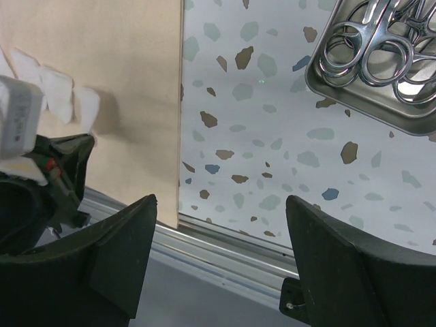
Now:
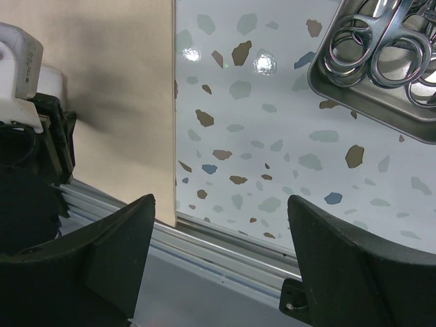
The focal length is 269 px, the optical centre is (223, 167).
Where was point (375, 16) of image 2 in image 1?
[363, 23]
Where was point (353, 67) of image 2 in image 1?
[346, 68]
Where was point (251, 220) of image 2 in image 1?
[252, 219]
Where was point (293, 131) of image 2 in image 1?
[292, 130]
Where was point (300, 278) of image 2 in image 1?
[298, 278]
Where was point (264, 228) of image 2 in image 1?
[265, 226]
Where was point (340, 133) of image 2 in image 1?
[335, 131]
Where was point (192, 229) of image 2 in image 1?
[193, 231]
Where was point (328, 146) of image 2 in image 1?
[325, 144]
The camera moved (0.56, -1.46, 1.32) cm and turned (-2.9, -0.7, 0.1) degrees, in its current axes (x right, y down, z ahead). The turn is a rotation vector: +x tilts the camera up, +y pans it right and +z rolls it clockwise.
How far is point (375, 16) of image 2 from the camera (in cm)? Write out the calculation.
Match in image 1: (363, 23)
Lens distortion: small
Without the rotation = (363, 23) rotated by (2.9, 0.7, -0.1) degrees = (371, 4)
Disparity in y = 4 − 16 = -12 px
Pixels from centre = 4 − 167 = -163 px
Depth = (focal length × move down − pixels from centre × move ahead) ÷ disparity = (269 × (-1.46) − (-163) × 1.32) ÷ (-12) = (-392.74 − (-215.16)) ÷ (-12) = -177.58 ÷ (-12) = 14.8 cm
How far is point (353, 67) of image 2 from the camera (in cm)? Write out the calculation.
Match in image 1: (346, 68)
Lens distortion: small
Without the rotation = (346, 68) rotated by (2.9, 0.7, -0.1) degrees = (352, 51)
Disparity in y = 51 − 67 = -16 px
Pixels from centre = 51 − 167 = -116 px
Depth = (focal length × move down − pixels from centre × move ahead) ÷ disparity = (269 × (-1.46) − (-116) × 1.32) ÷ (-16) = (-392.74 − (-153.12)) ÷ (-16) = -239.62 ÷ (-16) = 15.0 cm
